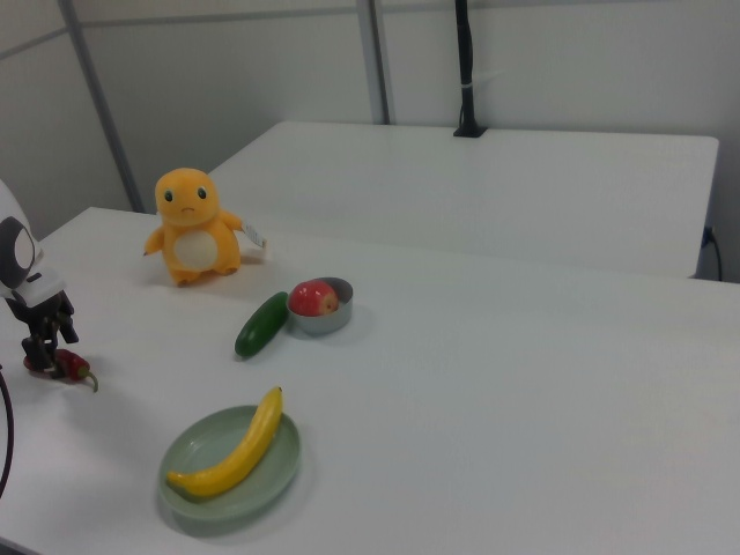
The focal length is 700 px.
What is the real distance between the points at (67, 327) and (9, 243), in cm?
30.1
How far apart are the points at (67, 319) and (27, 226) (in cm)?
21.0
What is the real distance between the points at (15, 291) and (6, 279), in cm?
9.4
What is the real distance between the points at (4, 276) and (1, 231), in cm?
6.3
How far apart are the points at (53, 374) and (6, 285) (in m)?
0.249
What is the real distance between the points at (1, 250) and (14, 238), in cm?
2.8
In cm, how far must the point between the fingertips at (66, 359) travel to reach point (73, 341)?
4.2
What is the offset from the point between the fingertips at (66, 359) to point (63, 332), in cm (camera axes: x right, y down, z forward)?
-1.4, -4.5, 1.8
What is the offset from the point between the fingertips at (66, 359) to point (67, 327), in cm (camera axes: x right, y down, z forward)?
-0.3, -5.3, 1.2
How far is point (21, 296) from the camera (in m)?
1.039
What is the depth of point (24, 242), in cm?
99.7
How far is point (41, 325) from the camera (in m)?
1.121
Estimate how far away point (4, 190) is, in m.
1.011
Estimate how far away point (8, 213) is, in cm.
100.8
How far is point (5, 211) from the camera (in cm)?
100.1
